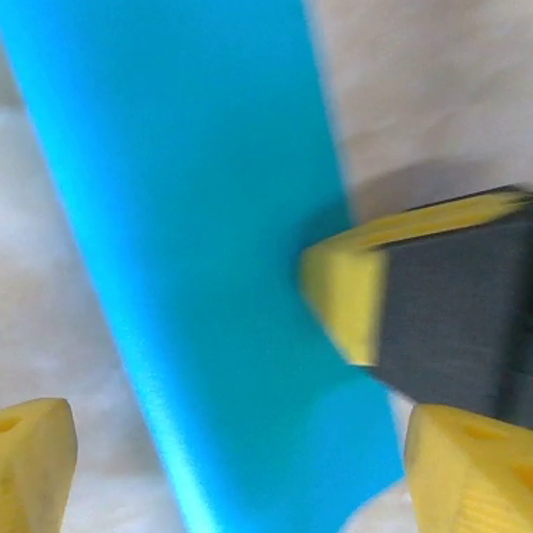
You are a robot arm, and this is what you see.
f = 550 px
For alignment with the paper at pixel (x=197, y=282), what lateral step should the arm take?
Left 0.5 inches.
Determine if the end effector, advanced 6 inches along its pointing direction, would still be short of the paper at pixel (x=197, y=282). (yes/no)
No.
